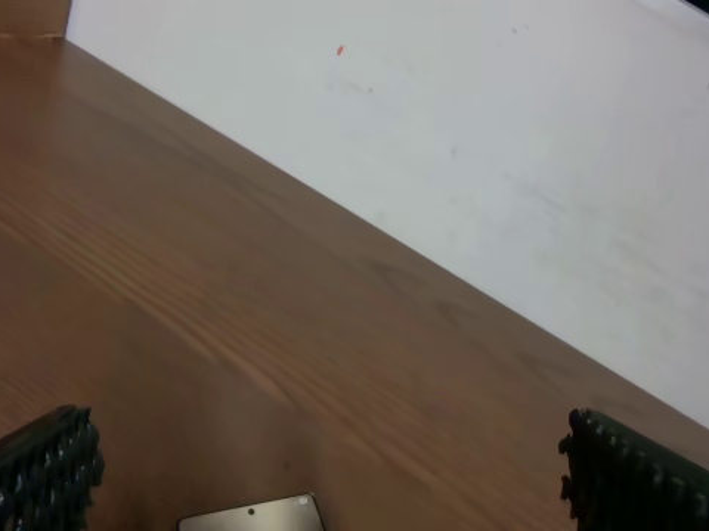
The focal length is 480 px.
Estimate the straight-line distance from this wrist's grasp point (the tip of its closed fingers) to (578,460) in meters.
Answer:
0.048

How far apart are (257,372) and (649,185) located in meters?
0.464

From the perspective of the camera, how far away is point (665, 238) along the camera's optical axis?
1.787 feet

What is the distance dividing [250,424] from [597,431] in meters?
0.241

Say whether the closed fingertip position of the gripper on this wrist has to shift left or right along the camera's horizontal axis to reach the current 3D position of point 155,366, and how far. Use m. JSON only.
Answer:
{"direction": "left", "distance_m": 0.120}

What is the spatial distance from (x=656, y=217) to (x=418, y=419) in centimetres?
37.3

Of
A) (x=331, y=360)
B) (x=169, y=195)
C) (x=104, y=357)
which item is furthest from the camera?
(x=169, y=195)

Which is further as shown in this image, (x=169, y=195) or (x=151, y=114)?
(x=151, y=114)

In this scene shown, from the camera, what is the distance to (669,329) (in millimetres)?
584

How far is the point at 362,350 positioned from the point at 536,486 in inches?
6.75

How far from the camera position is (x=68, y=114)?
1.585 feet

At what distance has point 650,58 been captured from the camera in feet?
1.587

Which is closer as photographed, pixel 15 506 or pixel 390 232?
pixel 15 506

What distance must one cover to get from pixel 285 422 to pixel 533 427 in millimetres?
247

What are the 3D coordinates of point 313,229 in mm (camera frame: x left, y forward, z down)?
(46, 535, -40)

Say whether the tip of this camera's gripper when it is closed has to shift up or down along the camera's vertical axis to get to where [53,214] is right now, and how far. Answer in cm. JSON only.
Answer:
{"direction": "up", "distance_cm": 7.3}

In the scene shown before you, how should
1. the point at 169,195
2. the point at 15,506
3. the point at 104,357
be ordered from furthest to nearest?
the point at 169,195 > the point at 104,357 > the point at 15,506

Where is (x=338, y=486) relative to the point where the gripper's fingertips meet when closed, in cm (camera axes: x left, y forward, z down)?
(0.6, 19.5, 10.0)

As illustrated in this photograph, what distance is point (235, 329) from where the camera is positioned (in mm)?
354

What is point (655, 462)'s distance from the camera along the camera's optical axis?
7.5 cm

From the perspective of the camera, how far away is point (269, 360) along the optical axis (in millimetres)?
346

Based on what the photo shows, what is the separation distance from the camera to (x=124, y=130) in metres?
0.514

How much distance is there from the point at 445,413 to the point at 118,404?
24.5 cm

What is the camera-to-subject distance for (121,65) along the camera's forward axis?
0.624 metres

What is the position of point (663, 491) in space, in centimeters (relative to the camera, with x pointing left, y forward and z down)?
(-4.7, 7.3, 3.4)

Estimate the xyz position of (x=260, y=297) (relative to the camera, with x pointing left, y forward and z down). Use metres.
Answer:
(0.078, 0.398, 0.026)

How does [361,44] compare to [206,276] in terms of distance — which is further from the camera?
[361,44]
